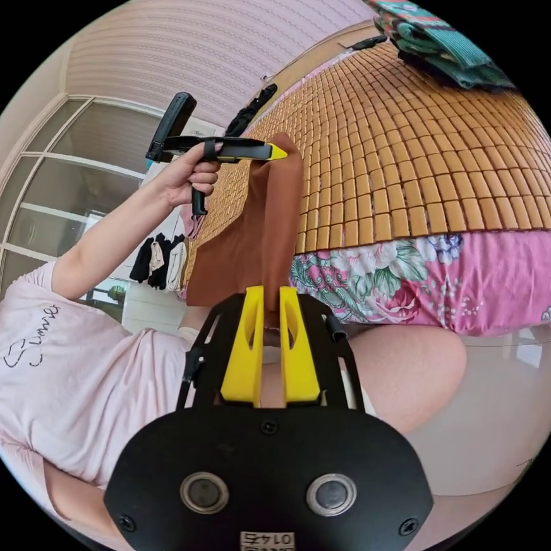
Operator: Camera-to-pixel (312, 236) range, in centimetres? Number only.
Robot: 27
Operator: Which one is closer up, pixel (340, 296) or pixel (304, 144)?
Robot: pixel (340, 296)
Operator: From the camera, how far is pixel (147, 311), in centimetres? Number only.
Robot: 121
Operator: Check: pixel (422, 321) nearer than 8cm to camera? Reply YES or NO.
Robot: NO
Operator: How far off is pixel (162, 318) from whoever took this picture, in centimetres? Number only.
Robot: 128
